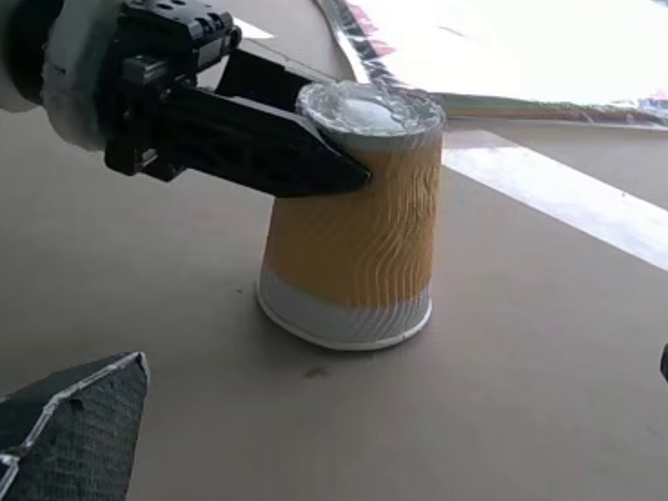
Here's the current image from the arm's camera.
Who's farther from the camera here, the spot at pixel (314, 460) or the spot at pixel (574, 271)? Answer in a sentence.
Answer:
The spot at pixel (574, 271), it's more distant.
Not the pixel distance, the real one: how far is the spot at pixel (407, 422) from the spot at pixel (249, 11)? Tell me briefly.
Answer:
Around 38.7 centimetres, point to point.
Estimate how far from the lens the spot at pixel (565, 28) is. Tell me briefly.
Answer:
54.8 centimetres, roughly.
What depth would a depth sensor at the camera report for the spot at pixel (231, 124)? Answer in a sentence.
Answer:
The camera is 24.5 centimetres from the spot at pixel (231, 124).
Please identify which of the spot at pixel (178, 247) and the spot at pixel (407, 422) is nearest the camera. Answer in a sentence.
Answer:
That would be the spot at pixel (407, 422).
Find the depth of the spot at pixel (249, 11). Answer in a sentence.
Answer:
The camera is 53.9 centimetres from the spot at pixel (249, 11).
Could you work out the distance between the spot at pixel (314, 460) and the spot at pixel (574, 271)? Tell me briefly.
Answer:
Close to 16.1 centimetres.
